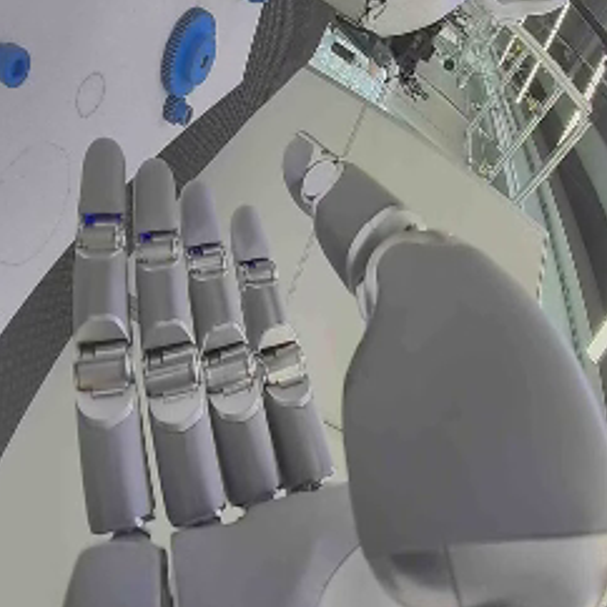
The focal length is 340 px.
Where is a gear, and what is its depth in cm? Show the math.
Position in the image: (189, 51)
Endpoints: (175, 97), (204, 9)
Apparent size = √((204 - 175)² + (97 - 9)²) = 93 px
Actual size ≈ 6.3 cm
Distance from the camera = focal length × actual size / apparent size = 340 × 6.3 / 93 = 23.0 cm
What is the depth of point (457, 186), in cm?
146.5
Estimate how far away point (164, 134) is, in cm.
28.5
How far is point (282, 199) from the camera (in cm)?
134.4
